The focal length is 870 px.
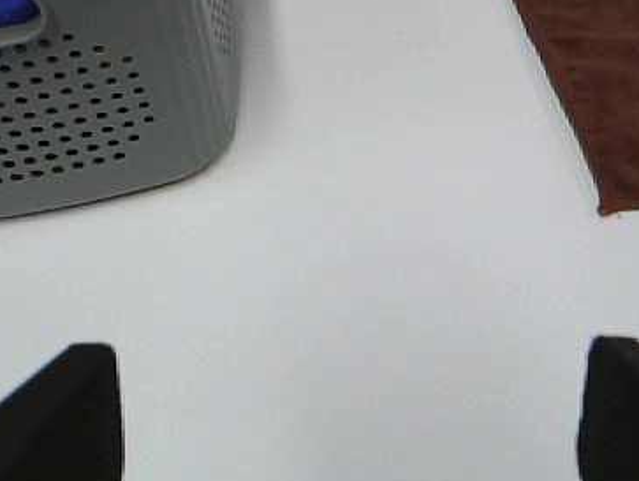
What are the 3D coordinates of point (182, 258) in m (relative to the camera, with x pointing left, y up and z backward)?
(0.071, -0.009, -0.452)

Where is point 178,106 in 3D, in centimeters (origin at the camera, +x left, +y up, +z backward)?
(6.9, 6.6, -42.5)

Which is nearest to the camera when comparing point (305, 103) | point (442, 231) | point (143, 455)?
point (143, 455)

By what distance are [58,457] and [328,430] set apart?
11.74 inches

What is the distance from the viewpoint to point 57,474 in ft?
0.328

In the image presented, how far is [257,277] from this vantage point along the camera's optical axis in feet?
1.446

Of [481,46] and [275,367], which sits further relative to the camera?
[481,46]

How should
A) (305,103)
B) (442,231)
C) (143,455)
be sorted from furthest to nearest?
(305,103) > (442,231) > (143,455)

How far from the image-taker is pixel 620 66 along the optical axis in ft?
1.656

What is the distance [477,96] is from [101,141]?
21.6cm

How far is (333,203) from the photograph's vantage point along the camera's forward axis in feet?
1.524

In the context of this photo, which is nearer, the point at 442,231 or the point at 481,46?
the point at 442,231

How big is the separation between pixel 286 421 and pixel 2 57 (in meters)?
0.201

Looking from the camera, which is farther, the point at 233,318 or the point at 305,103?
the point at 305,103

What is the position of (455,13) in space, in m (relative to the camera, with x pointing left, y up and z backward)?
(-0.087, 0.146, -0.547)

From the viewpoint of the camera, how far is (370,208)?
1.509 ft

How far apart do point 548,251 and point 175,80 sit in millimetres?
202

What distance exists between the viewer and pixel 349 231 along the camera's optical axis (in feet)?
1.485

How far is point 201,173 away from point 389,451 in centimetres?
19.0

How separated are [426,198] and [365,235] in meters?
0.041

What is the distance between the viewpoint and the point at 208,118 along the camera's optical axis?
0.449 metres

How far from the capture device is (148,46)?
0.389 metres

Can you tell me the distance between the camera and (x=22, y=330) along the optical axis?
1.429 ft
